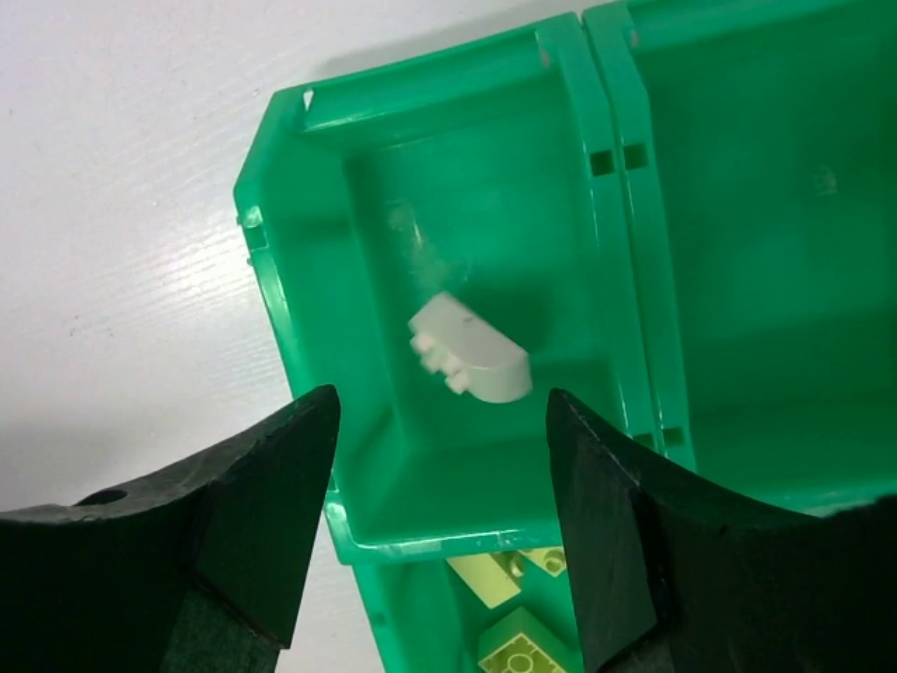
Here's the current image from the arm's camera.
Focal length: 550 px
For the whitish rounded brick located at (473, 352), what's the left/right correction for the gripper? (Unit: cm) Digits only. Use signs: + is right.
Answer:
1.0
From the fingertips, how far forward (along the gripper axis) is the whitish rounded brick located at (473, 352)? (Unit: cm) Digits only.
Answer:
4.9
